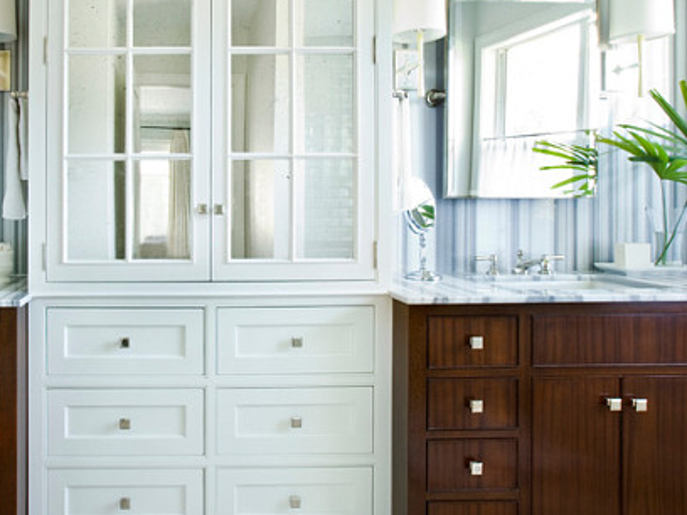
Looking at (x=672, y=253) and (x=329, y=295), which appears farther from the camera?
(x=672, y=253)

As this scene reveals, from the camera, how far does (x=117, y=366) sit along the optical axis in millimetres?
2087

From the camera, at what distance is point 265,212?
7.01ft

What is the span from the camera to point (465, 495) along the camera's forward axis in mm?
2059

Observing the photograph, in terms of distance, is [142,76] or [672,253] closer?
[142,76]

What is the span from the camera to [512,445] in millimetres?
2066

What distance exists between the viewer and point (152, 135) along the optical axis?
207 cm

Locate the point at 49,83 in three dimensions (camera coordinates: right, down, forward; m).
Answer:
(-0.96, -0.57, 2.02)

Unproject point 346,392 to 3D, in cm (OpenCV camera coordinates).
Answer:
(1, 44, 217)

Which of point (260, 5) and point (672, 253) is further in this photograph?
point (672, 253)

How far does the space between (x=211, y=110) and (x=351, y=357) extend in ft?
3.07

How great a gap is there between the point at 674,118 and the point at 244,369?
1792mm

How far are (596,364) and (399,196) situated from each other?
0.88 meters

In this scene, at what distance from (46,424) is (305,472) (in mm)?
855

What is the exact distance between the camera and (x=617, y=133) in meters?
2.48

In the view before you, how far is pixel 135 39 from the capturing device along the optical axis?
6.73ft

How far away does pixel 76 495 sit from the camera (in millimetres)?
2099

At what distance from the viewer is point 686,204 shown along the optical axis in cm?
254

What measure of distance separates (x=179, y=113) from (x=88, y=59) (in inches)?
13.5

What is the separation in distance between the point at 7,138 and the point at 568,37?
2251 mm

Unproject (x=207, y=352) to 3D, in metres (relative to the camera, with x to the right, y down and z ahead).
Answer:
(-0.44, 0.31, 2.11)
